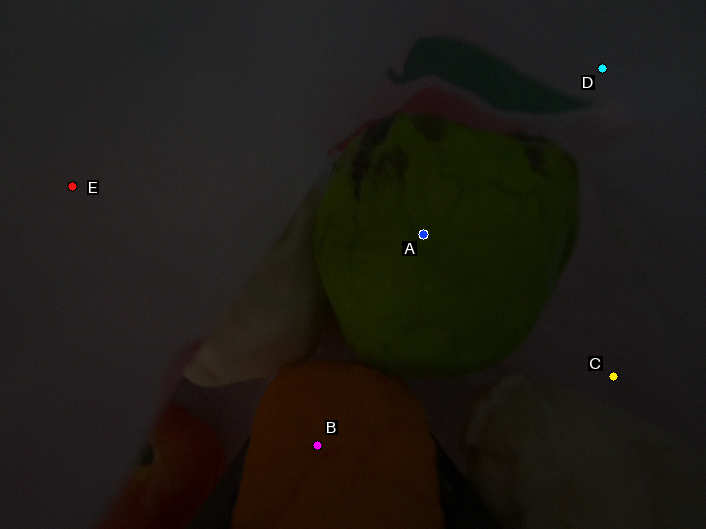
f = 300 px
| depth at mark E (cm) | 17.5 |
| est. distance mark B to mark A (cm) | 5.0 |
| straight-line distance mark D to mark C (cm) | 12.3 |
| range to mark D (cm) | 14.2 |
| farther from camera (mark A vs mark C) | mark C |
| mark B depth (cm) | 6.5 |
